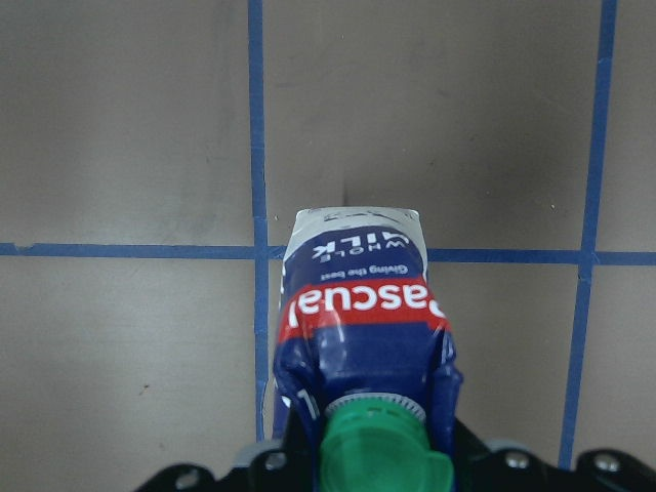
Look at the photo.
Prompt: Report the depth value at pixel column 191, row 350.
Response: 37 cm or so.

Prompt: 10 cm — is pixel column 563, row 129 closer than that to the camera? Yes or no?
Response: no

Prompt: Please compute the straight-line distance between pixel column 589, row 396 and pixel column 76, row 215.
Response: Estimated: 41 cm.

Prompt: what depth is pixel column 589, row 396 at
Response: 36 cm, roughly.

